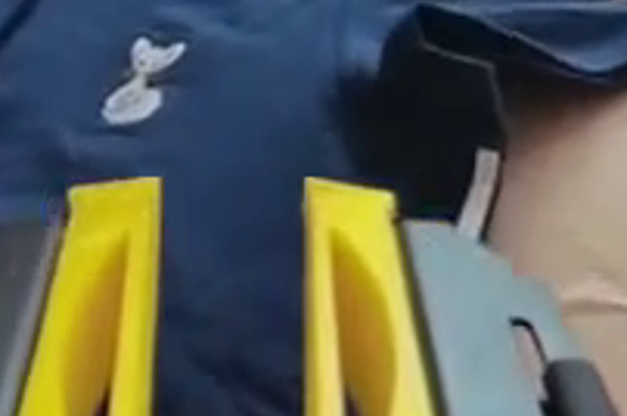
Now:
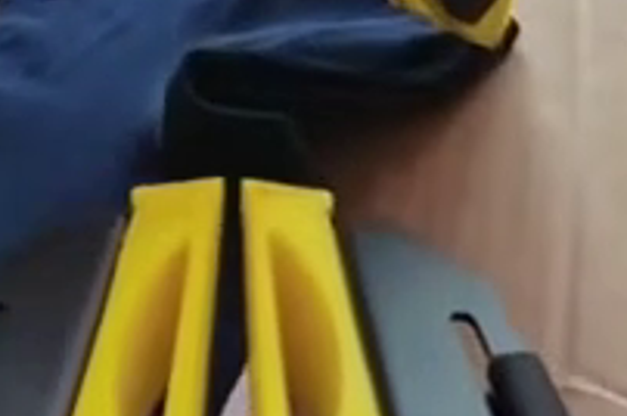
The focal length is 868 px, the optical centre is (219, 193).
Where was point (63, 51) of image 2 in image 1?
[260, 8]
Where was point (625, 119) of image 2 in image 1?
out of view
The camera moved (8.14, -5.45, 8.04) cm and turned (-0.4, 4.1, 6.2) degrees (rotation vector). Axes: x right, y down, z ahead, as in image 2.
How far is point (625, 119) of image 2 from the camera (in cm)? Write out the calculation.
In image 1: out of view, so can't triangulate
Estimated depth ~ 44.7 cm
